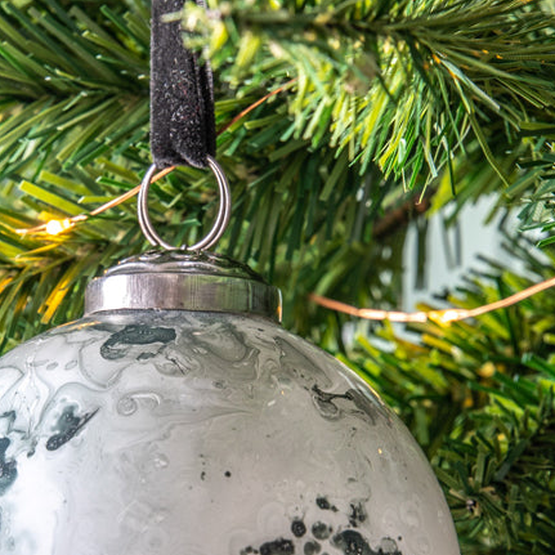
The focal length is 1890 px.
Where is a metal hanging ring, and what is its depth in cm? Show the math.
Location: (216, 219)
Endpoints: (138, 214), (231, 204)
Size in pixels = √((231 − 138)² + (214 − 204)²) = 94 px
Physical size ≈ 1.6 cm
Distance from the camera = focal length × physical size ÷ size in pixels = 1890 × 1.6 ÷ 94 = 32.2 cm
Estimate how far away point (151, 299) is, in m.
0.315
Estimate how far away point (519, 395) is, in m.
0.375
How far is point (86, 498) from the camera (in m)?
0.285
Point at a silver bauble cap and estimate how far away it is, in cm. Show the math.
Location: (183, 286)
Endpoints: (90, 283), (278, 291)
Size in pixels = √((278 − 90)² + (291 − 283)²) = 188 px
Physical size ≈ 3.2 cm
Distance from the camera = focal length × physical size ÷ size in pixels = 1890 × 3.2 ÷ 188 = 32.2 cm
